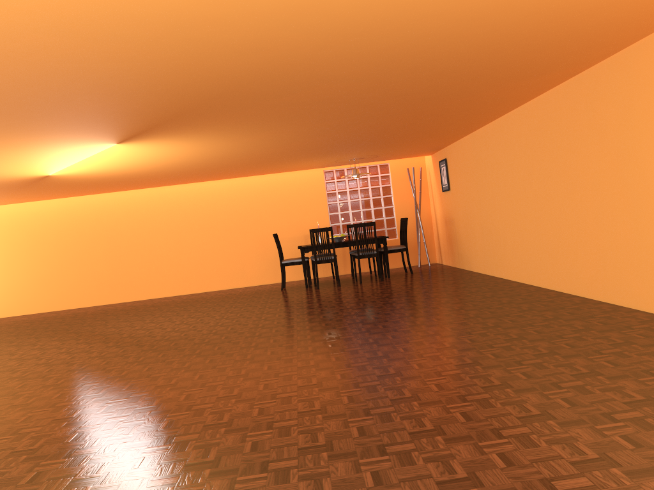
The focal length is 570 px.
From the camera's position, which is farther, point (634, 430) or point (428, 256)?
point (428, 256)

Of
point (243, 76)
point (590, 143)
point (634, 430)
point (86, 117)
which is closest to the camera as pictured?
point (634, 430)

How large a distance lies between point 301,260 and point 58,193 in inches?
136

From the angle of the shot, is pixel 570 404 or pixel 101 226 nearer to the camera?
pixel 570 404

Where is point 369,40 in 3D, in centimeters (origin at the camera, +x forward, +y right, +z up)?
(284, 21, 102)

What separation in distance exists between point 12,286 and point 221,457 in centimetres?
817

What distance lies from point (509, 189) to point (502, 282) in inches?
38.5

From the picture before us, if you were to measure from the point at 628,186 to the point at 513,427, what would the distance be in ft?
7.85

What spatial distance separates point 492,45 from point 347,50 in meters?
0.87

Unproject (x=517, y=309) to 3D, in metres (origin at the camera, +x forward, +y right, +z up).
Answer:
(4.36, 1.46, -0.50)

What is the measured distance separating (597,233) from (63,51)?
146 inches

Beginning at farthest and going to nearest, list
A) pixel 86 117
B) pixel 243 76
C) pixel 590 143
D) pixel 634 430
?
pixel 590 143, pixel 86 117, pixel 243 76, pixel 634 430

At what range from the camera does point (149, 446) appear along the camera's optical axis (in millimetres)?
2345

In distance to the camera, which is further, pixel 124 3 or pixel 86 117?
pixel 86 117

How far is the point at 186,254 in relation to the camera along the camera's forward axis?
905 centimetres

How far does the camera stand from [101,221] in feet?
29.4

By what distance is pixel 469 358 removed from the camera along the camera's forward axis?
10.2 ft

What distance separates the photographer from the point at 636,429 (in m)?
1.93

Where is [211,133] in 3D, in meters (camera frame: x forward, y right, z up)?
(4.78, -0.98, 0.95)

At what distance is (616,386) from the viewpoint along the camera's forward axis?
2374mm

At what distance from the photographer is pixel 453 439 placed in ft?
6.66

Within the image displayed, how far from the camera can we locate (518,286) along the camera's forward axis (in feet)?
18.3

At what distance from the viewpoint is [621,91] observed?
12.2 ft
